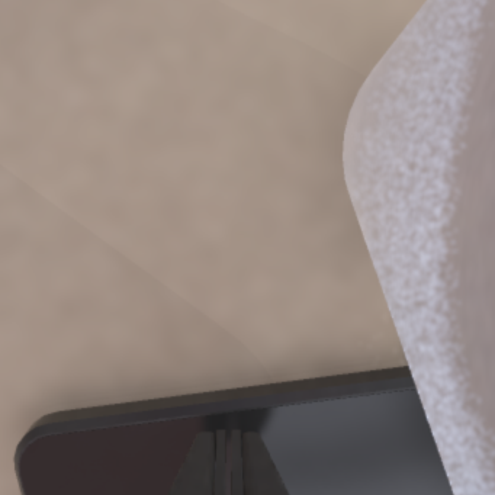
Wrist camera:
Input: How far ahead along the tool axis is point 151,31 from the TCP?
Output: 0.015 meters
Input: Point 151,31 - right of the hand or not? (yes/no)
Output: no
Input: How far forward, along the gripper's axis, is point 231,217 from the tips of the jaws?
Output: 0.014 meters
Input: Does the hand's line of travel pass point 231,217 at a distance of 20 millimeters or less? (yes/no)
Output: no
